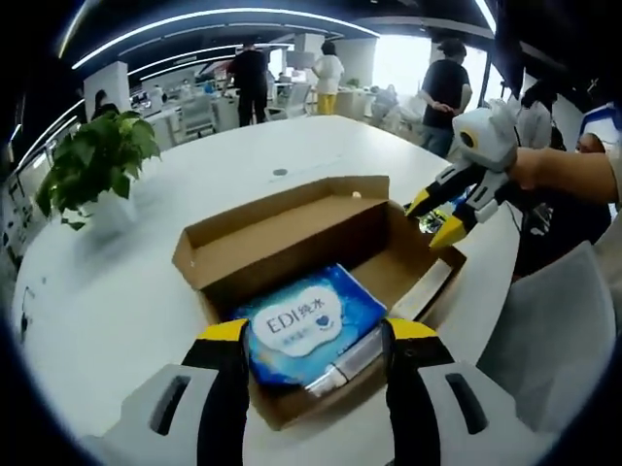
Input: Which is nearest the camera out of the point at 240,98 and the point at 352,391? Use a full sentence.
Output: Of the point at 240,98 and the point at 352,391, the shallower in depth is the point at 352,391.
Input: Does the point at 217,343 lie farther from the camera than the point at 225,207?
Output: no
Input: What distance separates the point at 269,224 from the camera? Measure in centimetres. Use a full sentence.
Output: Judging by eye, the point at 269,224 is 33.0 cm from the camera.
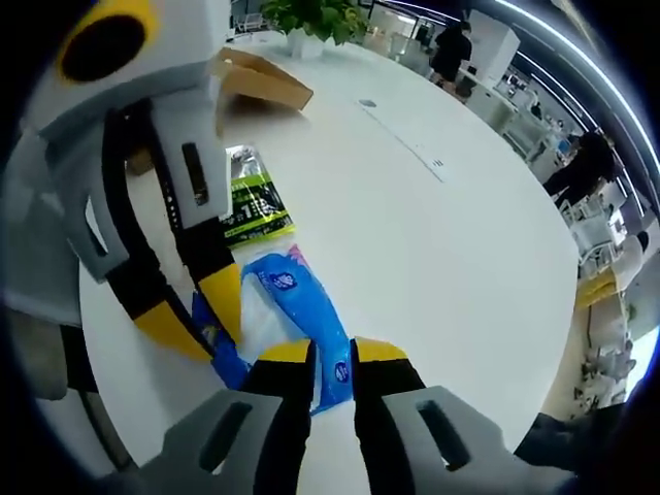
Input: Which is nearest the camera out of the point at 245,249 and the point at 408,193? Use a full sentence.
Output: Of the point at 245,249 and the point at 408,193, the shallower in depth is the point at 245,249.
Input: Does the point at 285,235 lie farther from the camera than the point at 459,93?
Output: no
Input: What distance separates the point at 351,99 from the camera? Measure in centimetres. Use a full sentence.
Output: Judging by eye, the point at 351,99 is 40.5 cm from the camera.
